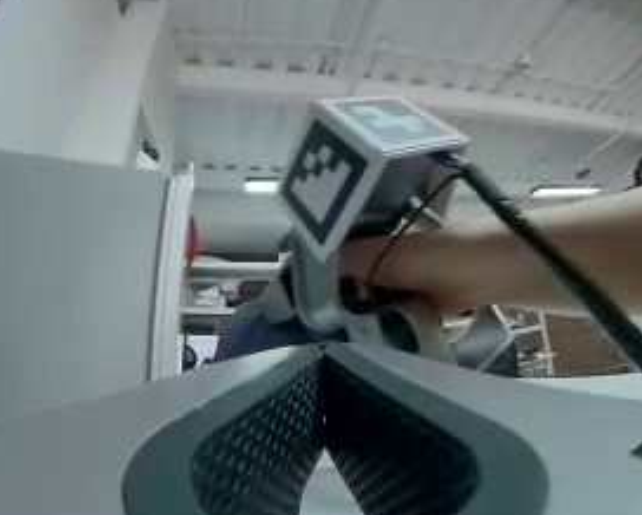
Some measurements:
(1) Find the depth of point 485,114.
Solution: 2.679 m or so.
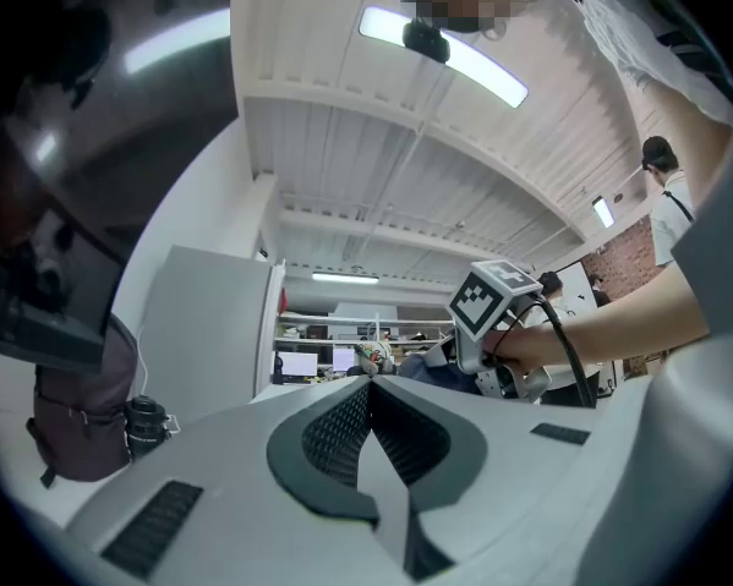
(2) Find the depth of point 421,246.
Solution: 2.874 m or so.
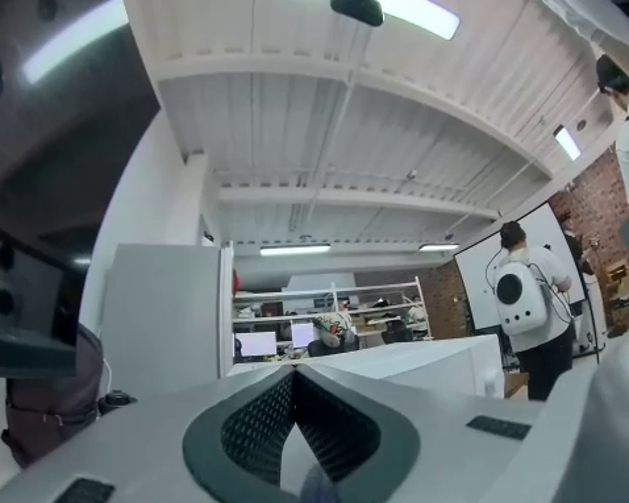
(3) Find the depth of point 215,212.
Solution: 2.103 m or so.
